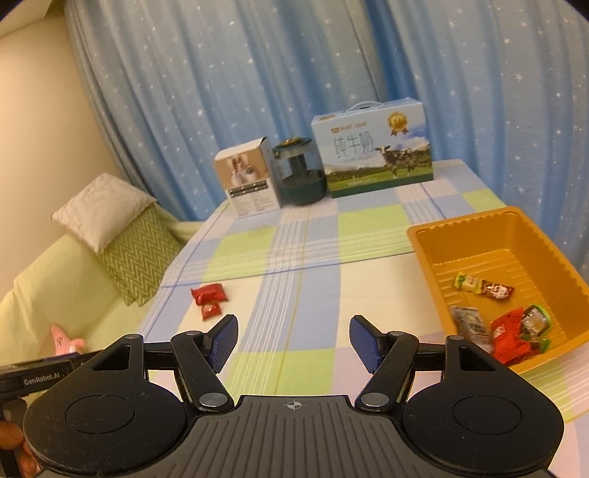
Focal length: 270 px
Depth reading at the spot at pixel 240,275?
Approx. 55.0cm.
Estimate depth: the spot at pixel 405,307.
Approx. 36.4cm.
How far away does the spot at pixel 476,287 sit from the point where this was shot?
Approx. 32.8cm.
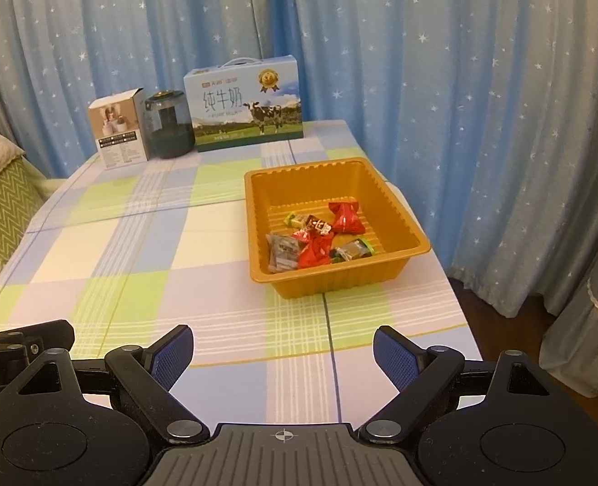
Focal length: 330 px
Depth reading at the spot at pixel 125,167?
Approx. 80.6cm.
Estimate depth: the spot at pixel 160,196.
Approx. 66.7cm.
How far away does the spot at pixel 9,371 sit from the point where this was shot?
Approx. 10.0cm.
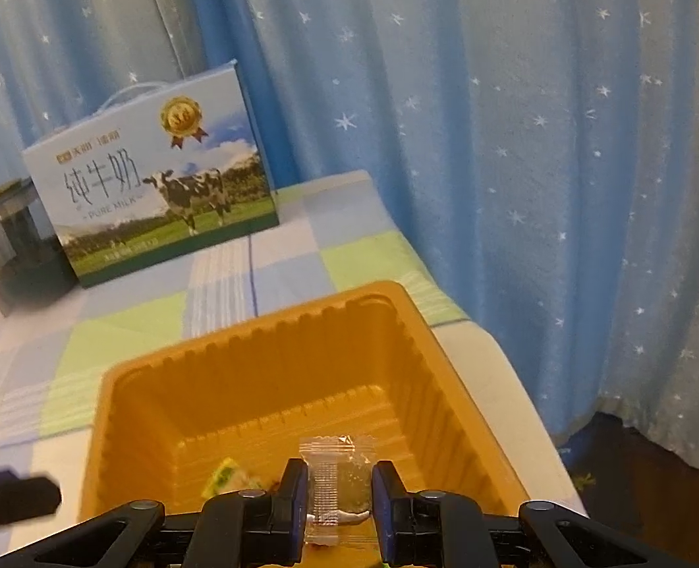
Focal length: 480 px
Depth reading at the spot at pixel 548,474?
Approx. 25.8cm.
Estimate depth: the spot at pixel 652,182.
Approx. 74.5cm.
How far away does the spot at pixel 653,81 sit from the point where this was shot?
Approx. 64.1cm.
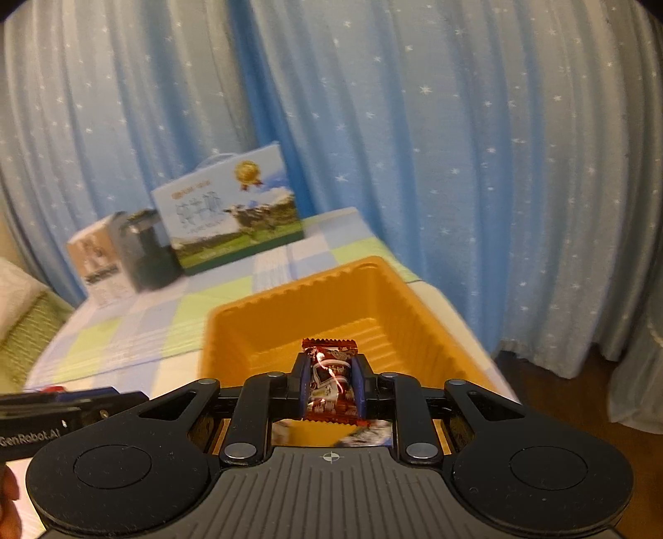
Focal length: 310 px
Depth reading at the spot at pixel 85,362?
Approx. 43.4cm.
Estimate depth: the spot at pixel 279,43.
Approx. 55.6cm.
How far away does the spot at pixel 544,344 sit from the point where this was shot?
Approx. 94.3cm.
